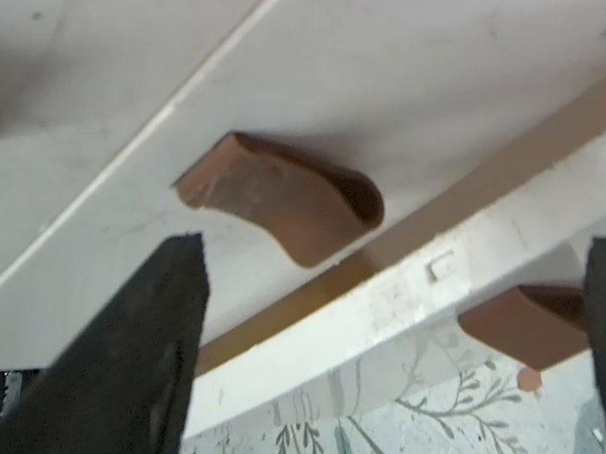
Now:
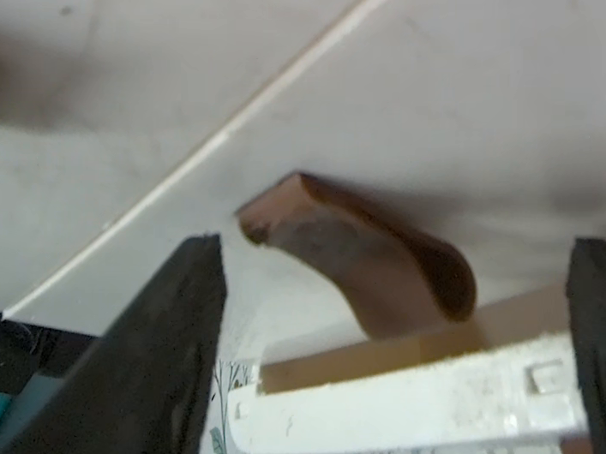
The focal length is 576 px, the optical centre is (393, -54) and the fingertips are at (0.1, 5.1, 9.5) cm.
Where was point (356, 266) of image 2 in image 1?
[283, 208]
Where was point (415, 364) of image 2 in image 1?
[334, 298]
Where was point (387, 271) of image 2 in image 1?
[311, 206]
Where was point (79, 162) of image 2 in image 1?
[25, 163]
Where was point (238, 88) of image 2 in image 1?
[184, 64]
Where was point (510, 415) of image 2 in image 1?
[418, 306]
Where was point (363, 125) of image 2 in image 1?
[289, 82]
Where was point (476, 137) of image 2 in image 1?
[377, 76]
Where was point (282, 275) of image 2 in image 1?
[224, 238]
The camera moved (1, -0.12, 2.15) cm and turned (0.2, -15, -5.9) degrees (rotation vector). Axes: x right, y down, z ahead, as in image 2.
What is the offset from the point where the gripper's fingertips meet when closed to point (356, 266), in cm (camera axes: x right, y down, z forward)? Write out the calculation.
In image 1: (283, 208)
Lens distortion: small
With the camera's turn undone = (283, 208) rotated by (-0.2, 15, 5.9) degrees = (409, 200)
Parallax in y = 200 - 266 = -66 px
Pixels from centre = 200 - (-54) = 254 px
Depth = (focal length · move down - pixels from centre · move ahead) / parallax = (576 · (-0.12) - 254 · 2.15) / (-66) = (-69.12 - 546.1) / (-66) = -615.22 / (-66) = 9.3 cm
Right of the camera ≈ -0.6 cm
Down from the camera ≈ 4.8 cm
Offset = (right, down, depth) - fingertips = (-0.6, 4.8, 9.3) - (0.1, 5.1, 9.5) = (-0.7, -0.3, -0.2) cm
Between the fingers? yes
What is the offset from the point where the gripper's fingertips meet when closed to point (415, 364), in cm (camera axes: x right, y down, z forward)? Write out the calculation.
In image 1: (334, 298)
Lens distortion: small
With the camera's turn undone = (334, 298) rotated by (-0.2, 15, 5.9) degrees = (449, 300)
Parallax in y = 300 - 364 = -64 px
Pixels from centre = 300 - (-54) = 354 px
Depth = (focal length · move down - pixels from centre · move ahead) / parallax = (576 · (-0.12) - 354 · 2.15) / (-64) = (-69.12 - 761.1) / (-64) = -830.22 / (-64) = 13.0 cm
Right of the camera ≈ 0.5 cm
Down from the camera ≈ 8.8 cm
Offset = (right, down, depth) - fingertips = (0.5, 8.8, 13.0) - (0.1, 5.1, 9.5) = (0.4, 3.7, 3.5) cm
Between the fingers? no
